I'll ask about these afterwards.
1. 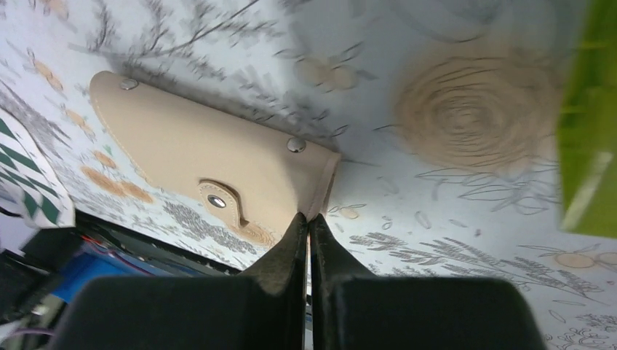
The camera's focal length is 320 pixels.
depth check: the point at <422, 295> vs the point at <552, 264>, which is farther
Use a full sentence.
Of the point at <422, 295> and the point at <552, 264>, the one farther from the camera is the point at <552, 264>.
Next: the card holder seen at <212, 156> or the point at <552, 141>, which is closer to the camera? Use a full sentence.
Between the card holder seen at <212, 156> and the point at <552, 141>, the one more in the foreground is the point at <552, 141>.
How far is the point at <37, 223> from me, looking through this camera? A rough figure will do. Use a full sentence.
The camera's distance to the point at <37, 223> comes out to 19 inches.
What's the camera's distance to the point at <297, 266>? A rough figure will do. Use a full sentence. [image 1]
Along the camera's viewing axis, the point at <297, 266> is 3 inches out.
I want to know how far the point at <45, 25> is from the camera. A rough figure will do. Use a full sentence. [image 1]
In camera coordinates, the point at <45, 25> has a depth of 5 inches.
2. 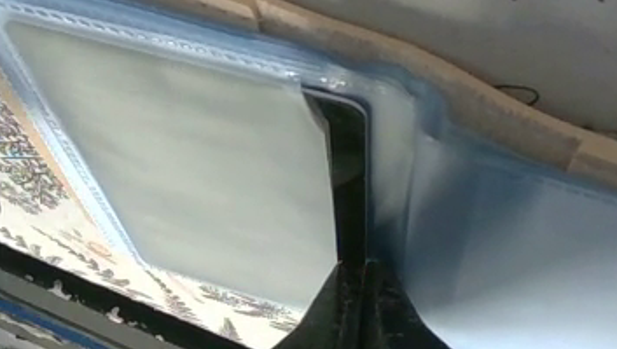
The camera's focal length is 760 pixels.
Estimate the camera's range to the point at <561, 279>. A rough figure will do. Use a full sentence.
Measured from the camera, the point at <561, 279> is 4 inches away.
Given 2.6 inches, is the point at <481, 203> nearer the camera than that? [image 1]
Nope.
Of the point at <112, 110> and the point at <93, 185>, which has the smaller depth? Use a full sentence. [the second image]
When the point at <112, 110> and the point at <93, 185> are compared by distance to the camera, the closer is the point at <112, 110>.
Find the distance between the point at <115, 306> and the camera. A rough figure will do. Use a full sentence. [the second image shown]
The point at <115, 306> lies at roughly 12 inches from the camera.
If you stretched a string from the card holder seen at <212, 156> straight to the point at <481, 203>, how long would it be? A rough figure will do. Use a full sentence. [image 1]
The 3D distance between the card holder seen at <212, 156> and the point at <481, 203> comes to 4 inches.
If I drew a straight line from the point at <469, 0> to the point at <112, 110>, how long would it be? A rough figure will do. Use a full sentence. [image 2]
As the crow flies, the point at <469, 0> to the point at <112, 110> is 3 inches.
